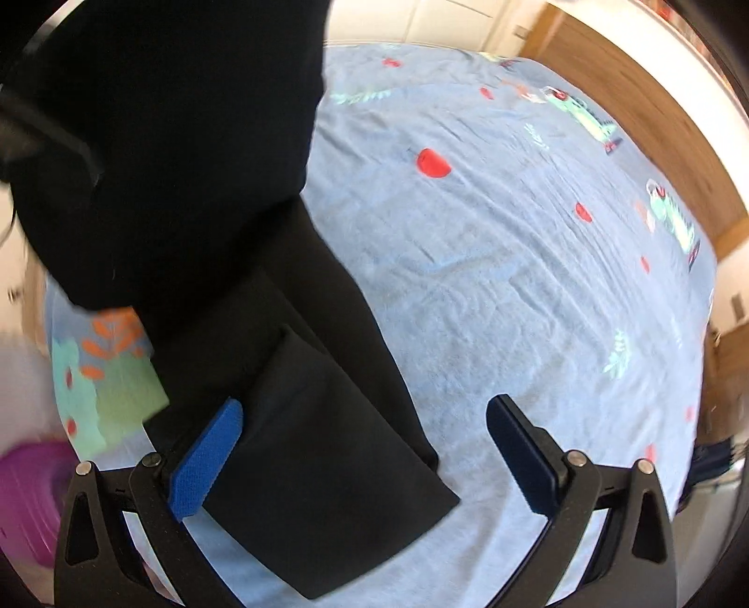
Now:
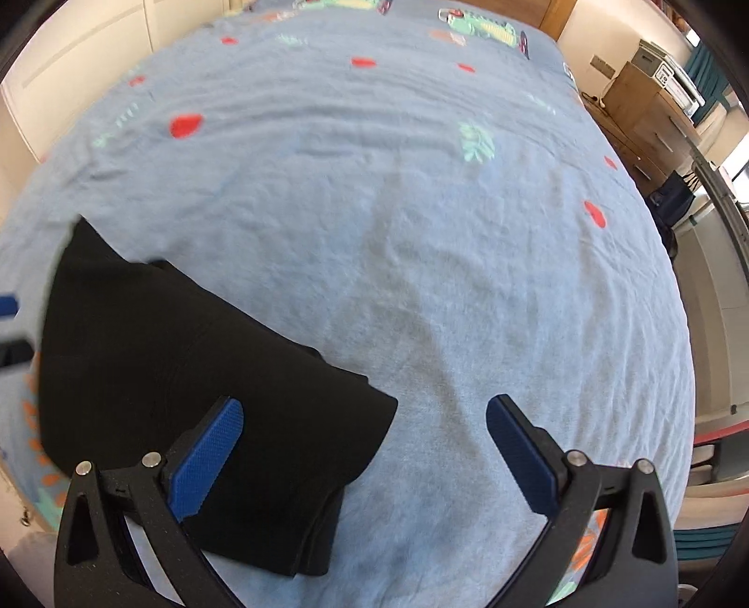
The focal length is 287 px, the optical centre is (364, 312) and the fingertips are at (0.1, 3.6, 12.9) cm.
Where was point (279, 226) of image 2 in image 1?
[472, 345]
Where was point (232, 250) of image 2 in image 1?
[428, 337]
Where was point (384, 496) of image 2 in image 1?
[397, 573]
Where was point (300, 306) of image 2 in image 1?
[447, 420]
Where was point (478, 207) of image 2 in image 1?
[585, 415]
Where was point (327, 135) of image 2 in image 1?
[537, 283]
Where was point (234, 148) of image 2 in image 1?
[466, 231]
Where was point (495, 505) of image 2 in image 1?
out of view
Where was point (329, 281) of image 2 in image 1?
[476, 415]
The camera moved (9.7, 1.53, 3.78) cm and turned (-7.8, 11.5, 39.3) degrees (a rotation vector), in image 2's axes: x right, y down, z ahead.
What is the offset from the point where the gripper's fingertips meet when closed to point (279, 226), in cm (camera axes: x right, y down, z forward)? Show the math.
Same point in image 1: (472, 345)
Lens distortion: too large to triangulate
Estimated depth ~ 20.4 cm
Right of the camera ~ -6.5 cm
Down from the camera ~ -6.6 cm
Offset = (right, down, depth) - fingertips = (-6.5, -6.6, 20.4) - (0.1, 3.6, 12.9) = (-6.6, -10.2, 7.5) cm
Would closing now pinch that exact spot? no
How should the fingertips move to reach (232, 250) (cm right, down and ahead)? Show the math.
Same point in image 1: (428, 337)
Lens distortion: too large to triangulate
Estimated depth ~ 19.4 cm
Right of the camera ~ -9.8 cm
Down from the camera ~ -4.6 cm
Offset = (right, down, depth) - fingertips = (-9.8, -4.6, 19.4) - (0.1, 3.6, 12.9) = (-9.9, -8.2, 6.5) cm
Would closing now pinch that exact spot? no
